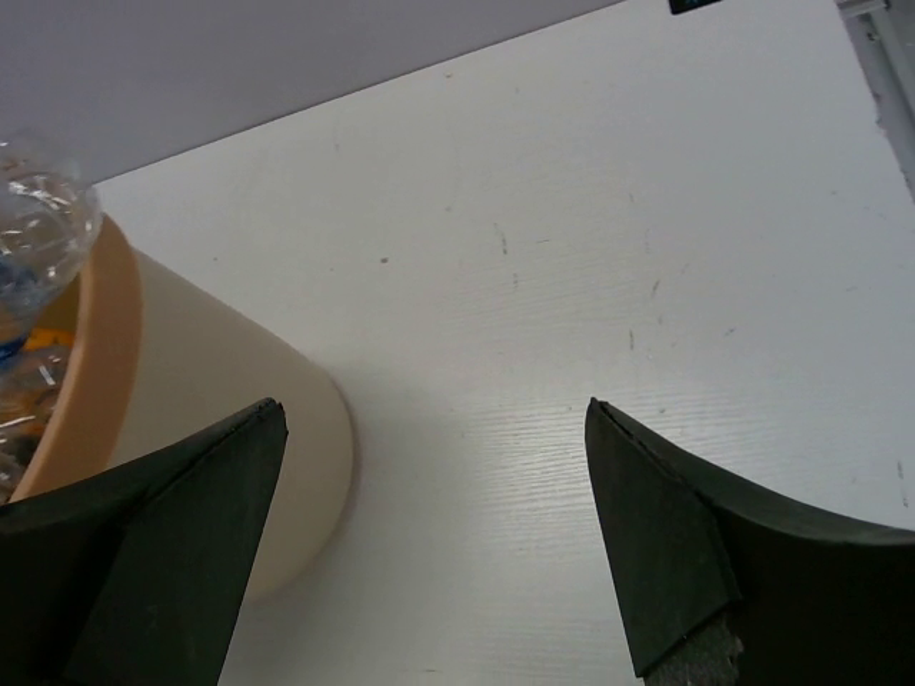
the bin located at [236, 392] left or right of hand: left
